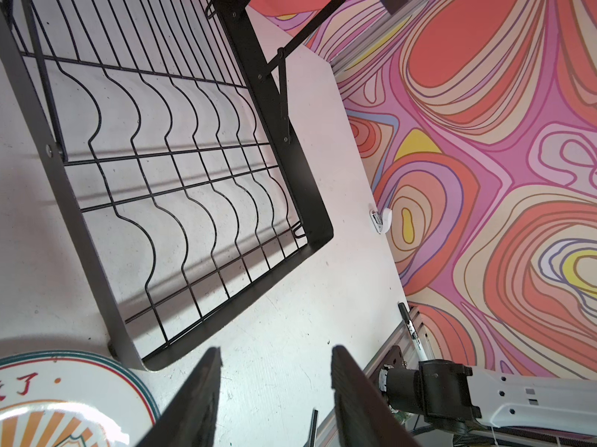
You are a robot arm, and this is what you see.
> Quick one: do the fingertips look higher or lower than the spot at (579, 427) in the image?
Higher.
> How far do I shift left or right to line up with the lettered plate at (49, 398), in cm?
Left: 15.2 cm.
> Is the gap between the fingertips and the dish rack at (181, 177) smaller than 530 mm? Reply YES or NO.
YES.
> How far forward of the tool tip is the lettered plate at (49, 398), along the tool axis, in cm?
4.1 cm.
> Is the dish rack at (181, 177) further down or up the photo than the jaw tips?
Up.
